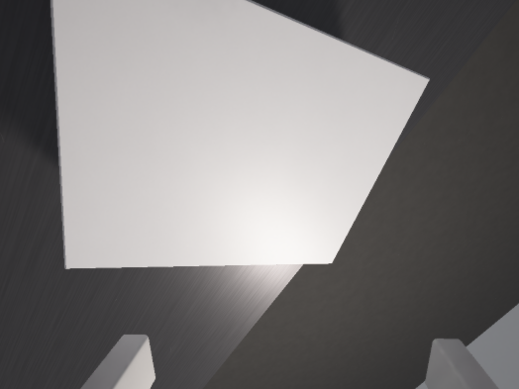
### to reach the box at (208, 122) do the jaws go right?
No.

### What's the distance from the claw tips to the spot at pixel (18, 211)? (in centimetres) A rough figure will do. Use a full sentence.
The straight-line distance between the gripper tips and the spot at pixel (18, 211) is 23 centimetres.

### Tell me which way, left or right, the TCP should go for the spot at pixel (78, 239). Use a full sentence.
Measured against the claw, the spot at pixel (78, 239) lies left.

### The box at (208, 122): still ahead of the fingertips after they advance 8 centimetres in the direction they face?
No.

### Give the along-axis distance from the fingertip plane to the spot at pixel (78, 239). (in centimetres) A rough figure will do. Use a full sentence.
Counting only the direction the gripper points, the spot at pixel (78, 239) is ahead of the jaw tips by 5 centimetres.

